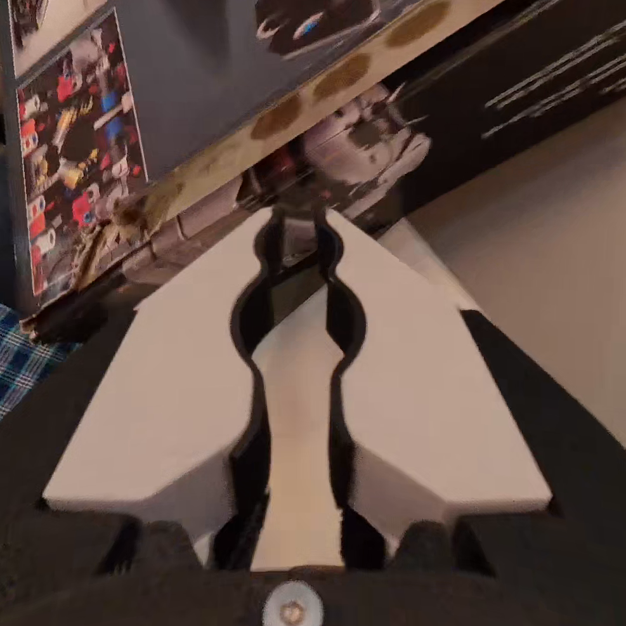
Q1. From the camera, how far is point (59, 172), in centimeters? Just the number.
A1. 18

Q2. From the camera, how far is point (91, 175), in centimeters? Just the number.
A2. 17

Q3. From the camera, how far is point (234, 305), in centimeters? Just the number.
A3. 10

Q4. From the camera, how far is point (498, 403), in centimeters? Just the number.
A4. 8

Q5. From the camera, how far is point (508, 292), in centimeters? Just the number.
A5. 17

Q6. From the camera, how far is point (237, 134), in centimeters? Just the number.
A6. 14

